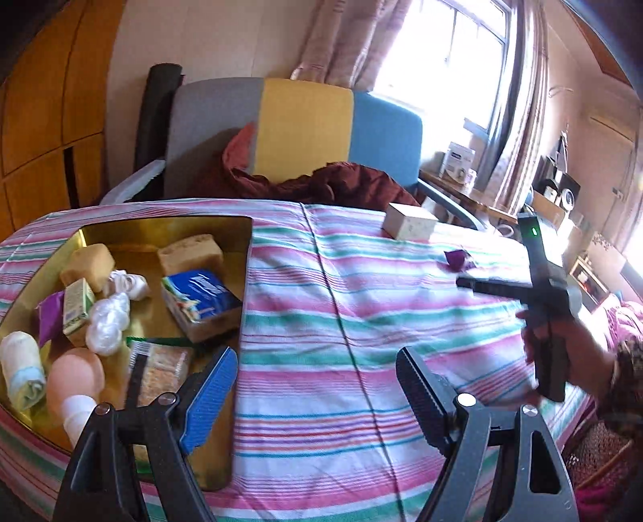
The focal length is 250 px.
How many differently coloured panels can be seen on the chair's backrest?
Three panels
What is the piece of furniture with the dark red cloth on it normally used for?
It is a chair, which is normally used for sitting on.
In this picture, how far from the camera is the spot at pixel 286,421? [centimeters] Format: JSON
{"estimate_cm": 15.3}
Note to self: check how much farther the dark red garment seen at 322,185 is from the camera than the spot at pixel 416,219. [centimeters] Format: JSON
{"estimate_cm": 23.4}
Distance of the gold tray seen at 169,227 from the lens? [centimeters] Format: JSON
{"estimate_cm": 27.0}
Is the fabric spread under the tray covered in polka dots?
No, the fabric has multicoloured stripes rather than polka dots.
